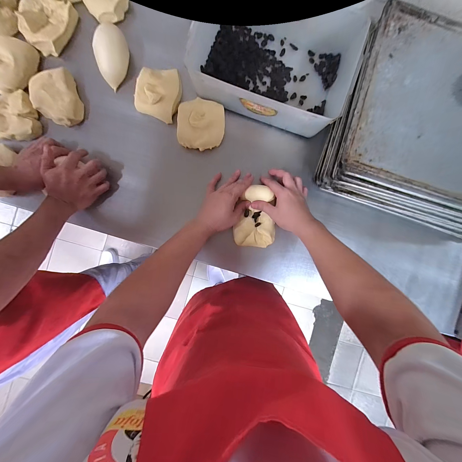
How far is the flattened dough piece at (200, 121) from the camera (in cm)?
48.4
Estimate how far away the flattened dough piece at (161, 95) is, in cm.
48.9
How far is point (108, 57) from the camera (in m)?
0.45
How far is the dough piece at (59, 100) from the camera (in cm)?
47.6
